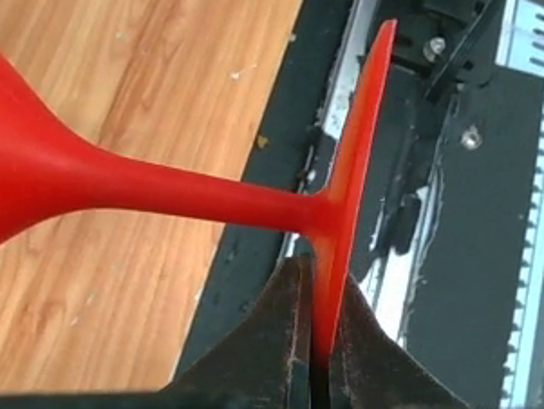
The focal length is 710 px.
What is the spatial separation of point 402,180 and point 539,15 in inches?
5.66

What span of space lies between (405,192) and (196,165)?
0.340 feet

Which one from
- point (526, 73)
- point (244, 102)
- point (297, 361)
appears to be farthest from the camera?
point (526, 73)

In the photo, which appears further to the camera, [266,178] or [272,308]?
[266,178]

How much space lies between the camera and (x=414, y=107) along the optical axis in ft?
1.200

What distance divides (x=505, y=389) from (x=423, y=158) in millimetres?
119

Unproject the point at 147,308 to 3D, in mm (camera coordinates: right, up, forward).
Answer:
(-53, -45, 311)

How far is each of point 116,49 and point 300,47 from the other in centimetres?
9.4

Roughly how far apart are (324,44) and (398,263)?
0.405 ft

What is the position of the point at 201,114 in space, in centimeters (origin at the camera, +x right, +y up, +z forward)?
(-3.3, 4.3, 34.3)

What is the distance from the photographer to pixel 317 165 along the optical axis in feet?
1.138

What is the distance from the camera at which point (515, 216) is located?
353 mm

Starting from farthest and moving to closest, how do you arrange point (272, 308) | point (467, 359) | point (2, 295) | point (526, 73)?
1. point (526, 73)
2. point (467, 359)
3. point (2, 295)
4. point (272, 308)

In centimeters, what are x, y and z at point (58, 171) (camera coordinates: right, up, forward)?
(-3.7, 0.6, 12.7)

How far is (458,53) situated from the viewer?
1.207ft

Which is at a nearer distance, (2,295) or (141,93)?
(2,295)

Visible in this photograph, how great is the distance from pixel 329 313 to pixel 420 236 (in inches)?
9.52

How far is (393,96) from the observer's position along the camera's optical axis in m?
0.366

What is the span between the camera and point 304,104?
0.361 meters

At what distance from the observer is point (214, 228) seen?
32.7cm

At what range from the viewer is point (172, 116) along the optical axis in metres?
0.340

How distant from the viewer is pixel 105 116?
33.4 cm

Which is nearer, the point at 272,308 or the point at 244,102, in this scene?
the point at 272,308
